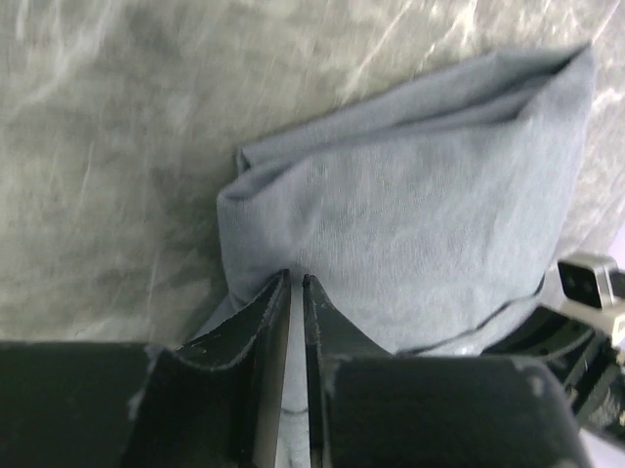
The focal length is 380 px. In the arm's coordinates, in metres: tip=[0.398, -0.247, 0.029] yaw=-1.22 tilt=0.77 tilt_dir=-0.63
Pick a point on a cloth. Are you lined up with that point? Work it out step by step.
Cloth: at (422, 197)
Spot straight below the gripper: (289, 276)
Offset right in the image ≈ 0.064 m
Offset up in the image ≈ 0.023 m
Image right, in the arm's axes = (cos(yaw), sin(yaw)) = (cos(-1.22), sin(-1.22)) = (0.344, -0.939)
Image up, in the arm's axes = (-sin(yaw), cos(yaw)) = (0.939, 0.344)
Move = offset right × image right + offset up × image up = 0.064 × (0.344, -0.939) + 0.023 × (0.939, 0.344) = (0.044, -0.052) m
New position = tip + move = (0.398, -0.247) + (0.044, -0.052) = (0.442, -0.299) m
Length of the move = √(0.044² + (-0.052)²) = 0.068 m
Lined up (within 0.02 m)? 0.068 ≥ 0.02, so no
